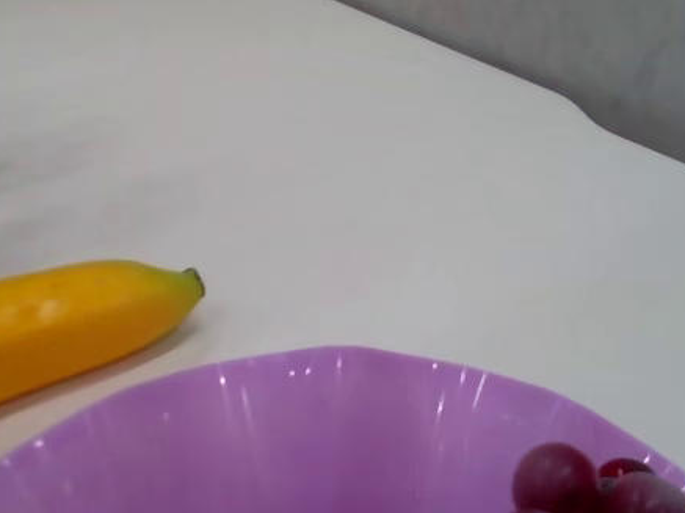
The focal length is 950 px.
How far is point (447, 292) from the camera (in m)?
0.440
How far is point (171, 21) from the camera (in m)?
0.694
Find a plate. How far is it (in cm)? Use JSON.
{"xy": [231, 499], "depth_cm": 28.5}
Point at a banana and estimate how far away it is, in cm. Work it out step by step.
Pixel: (27, 334)
Endpoints: (25, 274), (67, 377)
Span in the image = √((67 - 25)² + (377 - 274)²) = 111 px
Physical span ≈ 4.0 cm
Distance from the camera = focal length × physical span / span in the image = 950 × 4.0 / 111 = 34.2 cm
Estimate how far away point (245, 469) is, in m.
0.287
